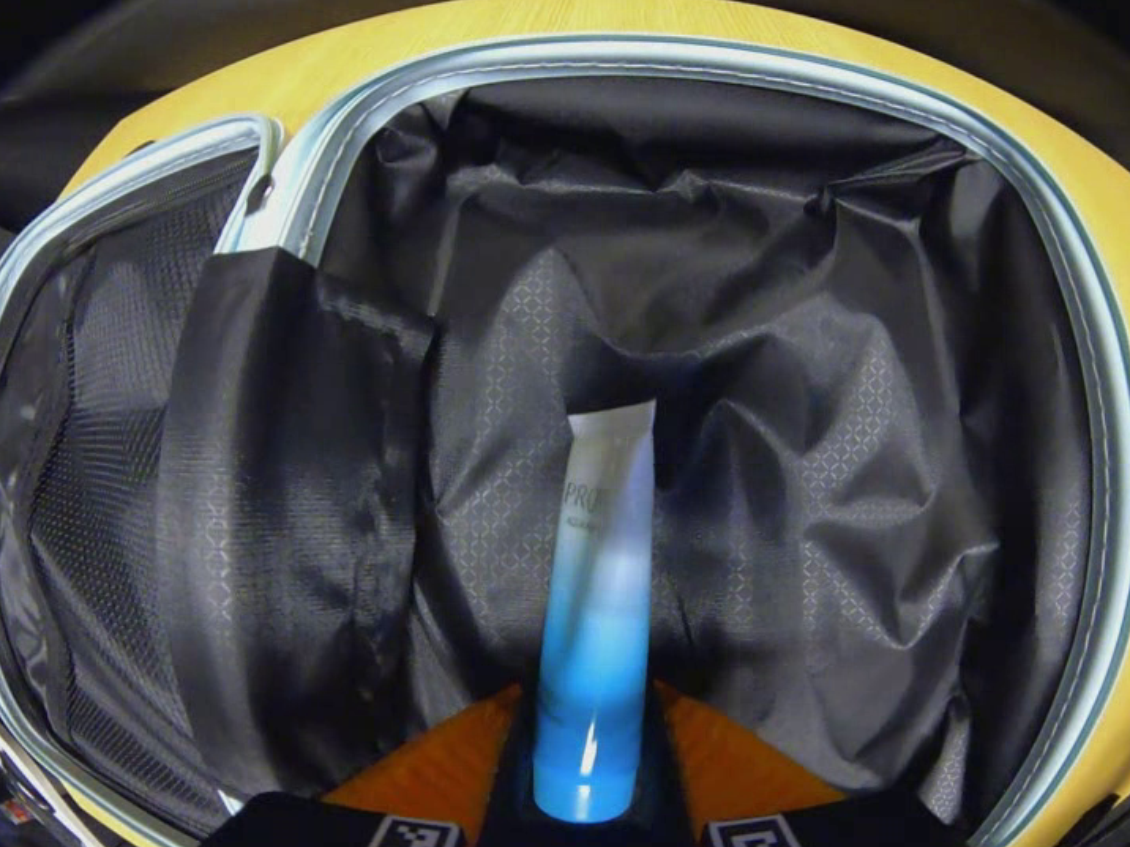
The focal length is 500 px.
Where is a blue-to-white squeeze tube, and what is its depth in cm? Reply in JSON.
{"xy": [597, 604], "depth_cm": 11.3}
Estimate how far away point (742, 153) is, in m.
0.13
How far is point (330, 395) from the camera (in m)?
0.10
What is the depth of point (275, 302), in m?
0.08
